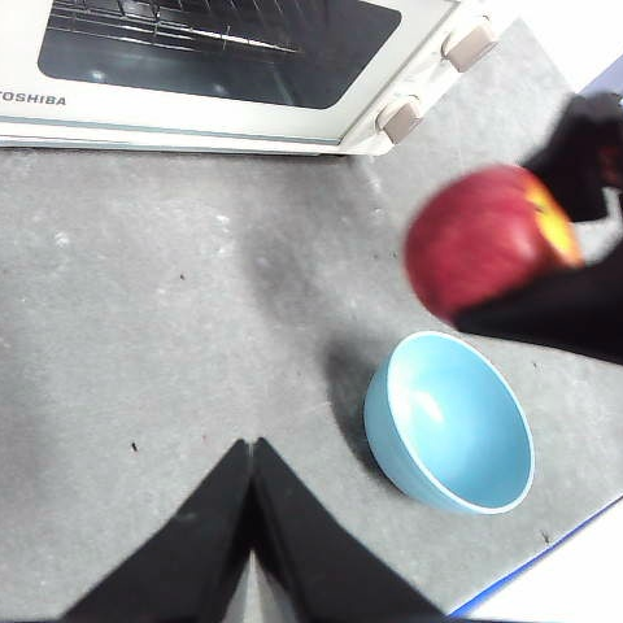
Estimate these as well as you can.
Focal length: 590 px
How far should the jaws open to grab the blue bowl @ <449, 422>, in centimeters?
Approximately 11.3 centimeters.
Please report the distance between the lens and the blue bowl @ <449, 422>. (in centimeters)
Approximately 43.1 centimeters.
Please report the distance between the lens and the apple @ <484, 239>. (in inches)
Approximately 10.1 inches.
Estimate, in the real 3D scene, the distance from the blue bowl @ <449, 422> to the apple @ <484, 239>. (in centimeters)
Approximately 21.3 centimeters.
